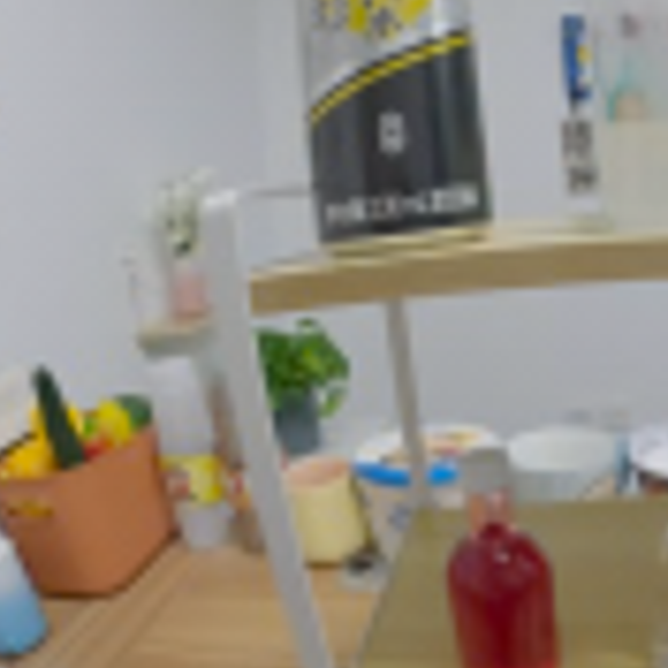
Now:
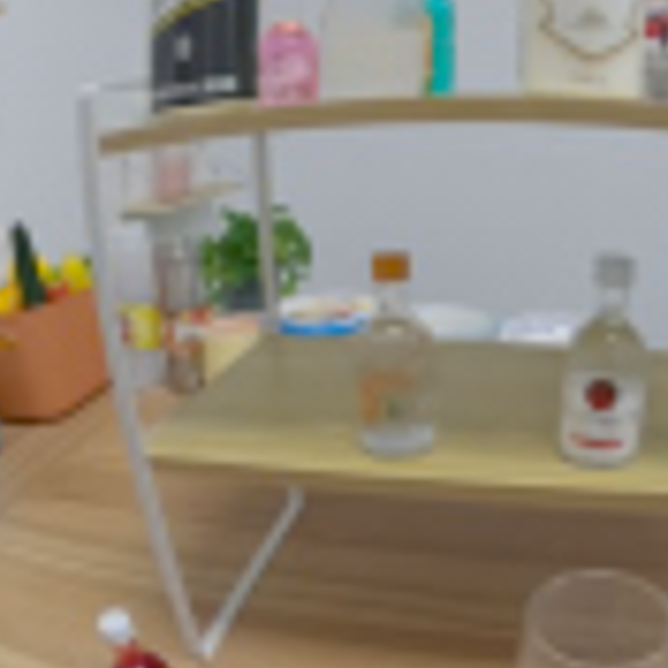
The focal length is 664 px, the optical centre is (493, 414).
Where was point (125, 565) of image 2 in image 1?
out of view
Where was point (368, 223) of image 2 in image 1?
hidden
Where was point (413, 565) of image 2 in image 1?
out of view
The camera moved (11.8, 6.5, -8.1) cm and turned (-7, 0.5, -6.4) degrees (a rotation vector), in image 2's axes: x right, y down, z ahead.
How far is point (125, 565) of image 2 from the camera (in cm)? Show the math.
In image 1: out of view, so can't triangulate
Depth: about 47.4 cm
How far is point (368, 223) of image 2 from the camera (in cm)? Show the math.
In image 1: hidden, so can't triangulate
Depth: about 206.3 cm
